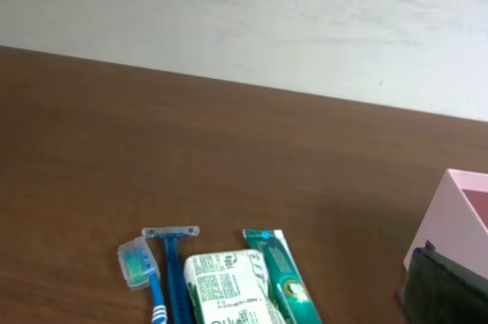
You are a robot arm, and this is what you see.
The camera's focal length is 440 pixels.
In the gripper's own frame, what is the left/right and up/down move toward the green toothpaste box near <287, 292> in inches? Tell me briefly.
Answer:
Just 2 in right and 6 in down.
My fingers vs the blue razor near <168, 234>: how far apart, left to right in inches? Tell me briefly.
Answer:
Maybe 1 in left.
gripper to the toothbrush near <138, 265>: go left or go right? Tell me briefly.
Answer:
From what I can see, left.
